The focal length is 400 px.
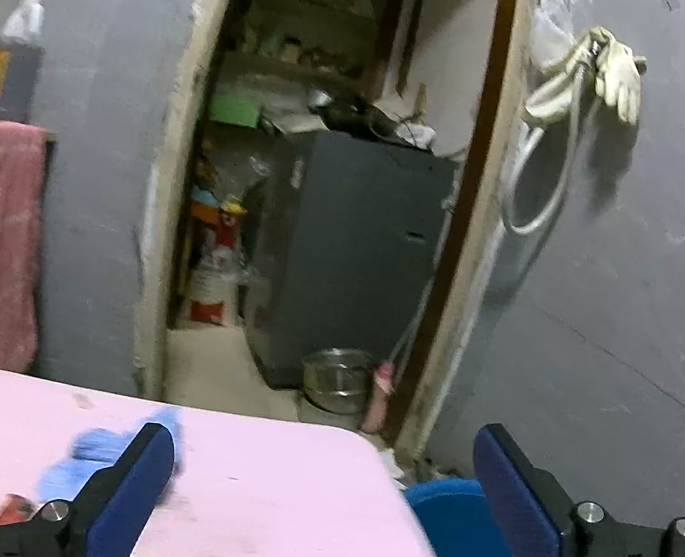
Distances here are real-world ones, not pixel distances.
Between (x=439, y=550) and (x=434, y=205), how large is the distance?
1062 mm

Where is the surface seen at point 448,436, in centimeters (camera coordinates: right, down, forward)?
(31.8, 45.9, 107.2)

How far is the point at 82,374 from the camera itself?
0.698 metres

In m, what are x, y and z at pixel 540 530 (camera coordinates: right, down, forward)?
(0.044, 0.052, 0.063)

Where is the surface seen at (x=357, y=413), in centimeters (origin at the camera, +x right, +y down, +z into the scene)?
(4.7, 40.0, 112.8)

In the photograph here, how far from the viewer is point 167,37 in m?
0.579

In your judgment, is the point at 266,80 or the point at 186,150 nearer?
the point at 186,150

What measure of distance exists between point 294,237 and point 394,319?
18.16 inches

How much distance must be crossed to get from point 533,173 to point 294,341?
86.7cm

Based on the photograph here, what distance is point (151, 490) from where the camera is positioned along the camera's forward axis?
0.278ft

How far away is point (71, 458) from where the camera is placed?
196 millimetres

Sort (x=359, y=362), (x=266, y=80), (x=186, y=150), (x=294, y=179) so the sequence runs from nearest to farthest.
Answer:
(x=186, y=150)
(x=359, y=362)
(x=294, y=179)
(x=266, y=80)

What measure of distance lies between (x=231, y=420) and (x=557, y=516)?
343mm

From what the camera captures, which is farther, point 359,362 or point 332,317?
point 332,317

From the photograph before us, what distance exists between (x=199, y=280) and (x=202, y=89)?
42.31 inches

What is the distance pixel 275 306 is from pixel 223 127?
101.5 centimetres

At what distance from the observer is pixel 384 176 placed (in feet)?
3.926

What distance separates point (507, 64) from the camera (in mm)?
843

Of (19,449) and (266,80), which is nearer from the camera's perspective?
(19,449)

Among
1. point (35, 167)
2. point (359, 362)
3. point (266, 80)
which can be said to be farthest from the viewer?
point (266, 80)

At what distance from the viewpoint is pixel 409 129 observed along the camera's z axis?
144.3 centimetres

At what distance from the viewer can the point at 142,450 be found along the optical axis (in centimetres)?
8.6

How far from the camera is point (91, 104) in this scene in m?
0.564
